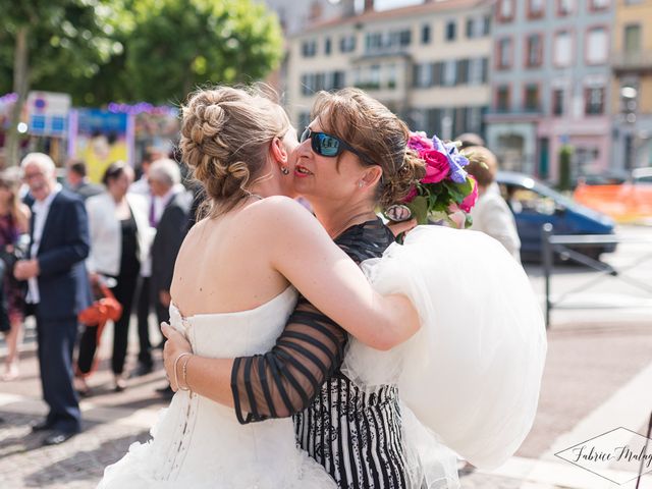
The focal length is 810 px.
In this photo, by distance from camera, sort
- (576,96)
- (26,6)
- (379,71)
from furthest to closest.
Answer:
(379,71)
(576,96)
(26,6)

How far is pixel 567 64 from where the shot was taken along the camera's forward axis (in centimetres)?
5109

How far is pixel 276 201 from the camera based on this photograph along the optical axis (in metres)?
1.98

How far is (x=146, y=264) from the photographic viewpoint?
7691 mm

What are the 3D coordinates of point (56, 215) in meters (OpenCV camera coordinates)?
(-1.84, -0.20, 5.56)

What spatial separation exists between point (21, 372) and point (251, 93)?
6.12 metres

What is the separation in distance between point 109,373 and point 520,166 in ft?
160

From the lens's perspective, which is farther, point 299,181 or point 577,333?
point 577,333

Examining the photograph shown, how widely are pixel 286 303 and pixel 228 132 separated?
0.45 m

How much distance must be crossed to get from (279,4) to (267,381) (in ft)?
232

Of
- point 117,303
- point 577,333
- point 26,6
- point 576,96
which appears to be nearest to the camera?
point 117,303

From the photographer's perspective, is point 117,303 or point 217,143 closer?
point 217,143

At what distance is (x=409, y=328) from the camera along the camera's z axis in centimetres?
197

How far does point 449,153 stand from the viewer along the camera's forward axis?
2.48 meters

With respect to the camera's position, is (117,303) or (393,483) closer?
(393,483)

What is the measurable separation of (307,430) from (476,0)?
56.7 metres

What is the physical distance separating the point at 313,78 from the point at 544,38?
61.9 feet

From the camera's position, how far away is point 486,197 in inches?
224

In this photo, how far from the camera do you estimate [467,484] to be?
461 centimetres

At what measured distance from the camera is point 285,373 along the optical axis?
1.92 metres

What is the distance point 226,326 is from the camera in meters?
2.01

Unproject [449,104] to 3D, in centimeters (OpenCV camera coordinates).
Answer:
(869, -983, 5716)

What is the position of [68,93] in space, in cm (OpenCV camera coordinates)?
(-1186, -697, 3753)
